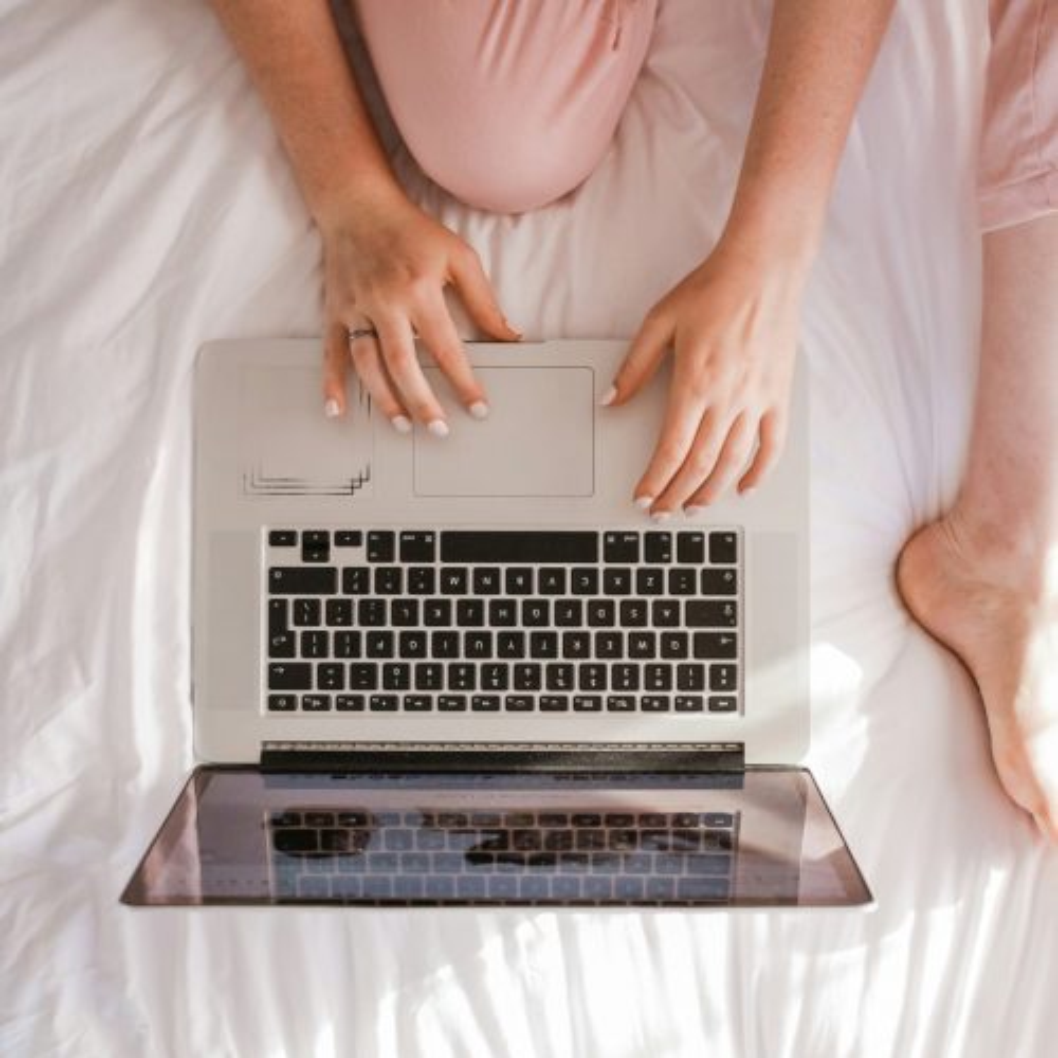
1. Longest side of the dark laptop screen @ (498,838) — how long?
Roughly 37.9 centimetres
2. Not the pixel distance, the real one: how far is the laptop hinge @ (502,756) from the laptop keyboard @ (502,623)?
Roughly 7.7 centimetres
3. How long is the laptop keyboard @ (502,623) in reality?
Roughly 27.0 centimetres
